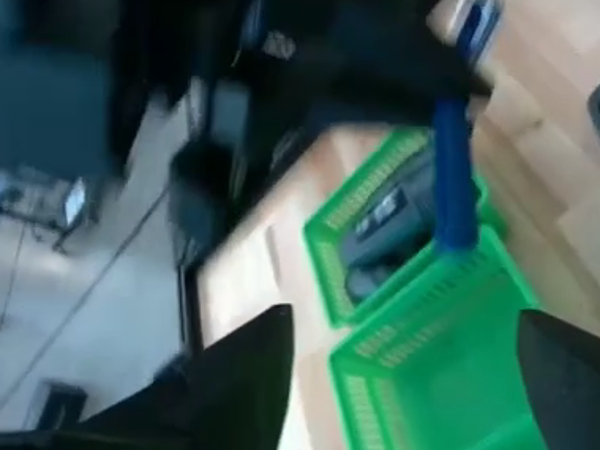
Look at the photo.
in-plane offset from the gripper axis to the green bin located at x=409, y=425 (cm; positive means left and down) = -2.4, 18.7
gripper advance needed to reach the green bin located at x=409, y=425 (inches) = 7.5
